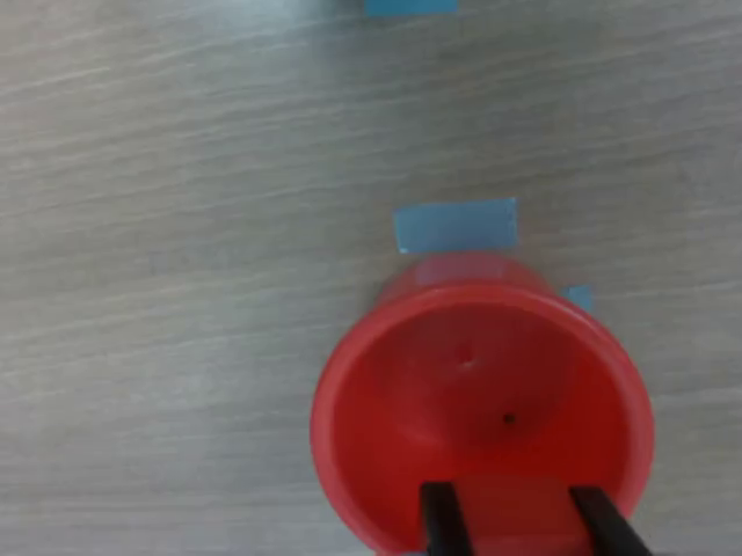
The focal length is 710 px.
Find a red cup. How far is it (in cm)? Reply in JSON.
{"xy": [481, 410], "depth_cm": 27.0}
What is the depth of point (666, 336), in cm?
26.3
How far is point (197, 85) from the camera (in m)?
0.255
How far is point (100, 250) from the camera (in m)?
0.276
